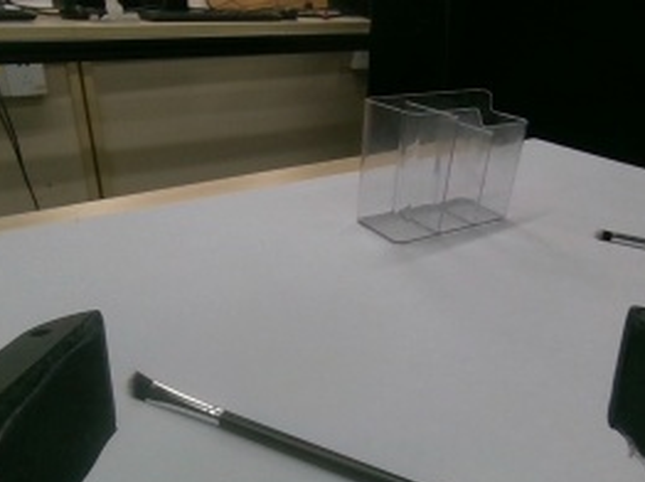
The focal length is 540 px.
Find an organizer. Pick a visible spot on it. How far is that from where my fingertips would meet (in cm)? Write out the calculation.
Where the fingertips would meet: pixel (354, 331), depth: about 11.4 cm
Organizer: pixel (439, 161), depth: about 39.5 cm
Forward = object depth - fingertip depth = 39.5 - 11.4 = 28.1 cm
Right of the fingertips: about 8.7 cm
Down from the fingertips: about -10.7 cm
Total distance = sqrt(forward^2 + right^2 + down^2) = sqrt(28.1^2 + 8.7^2 + (-10.7)^2) = 31.3 cm
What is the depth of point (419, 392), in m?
0.268
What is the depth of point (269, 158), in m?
1.790
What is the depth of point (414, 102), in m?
0.429
